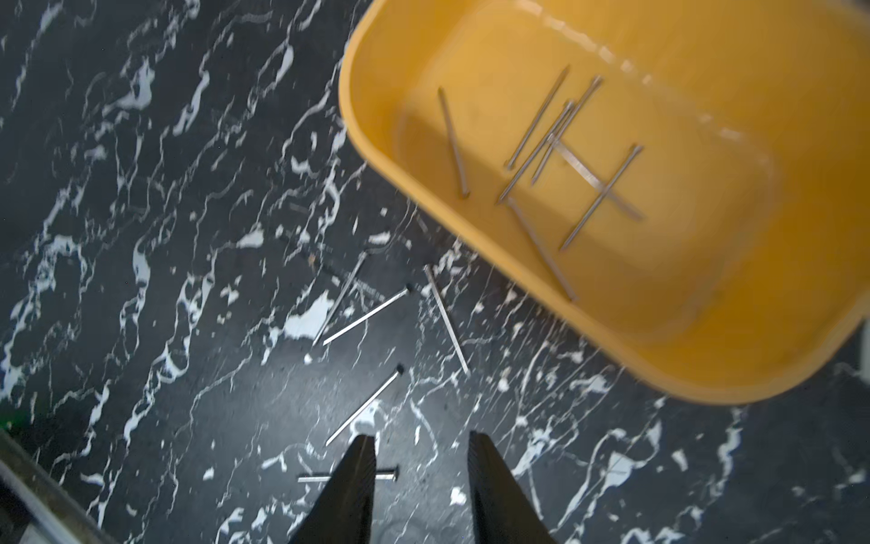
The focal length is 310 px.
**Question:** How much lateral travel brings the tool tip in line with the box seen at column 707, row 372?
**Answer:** Right by 12.7 cm

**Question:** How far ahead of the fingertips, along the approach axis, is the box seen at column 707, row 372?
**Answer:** 4.3 cm

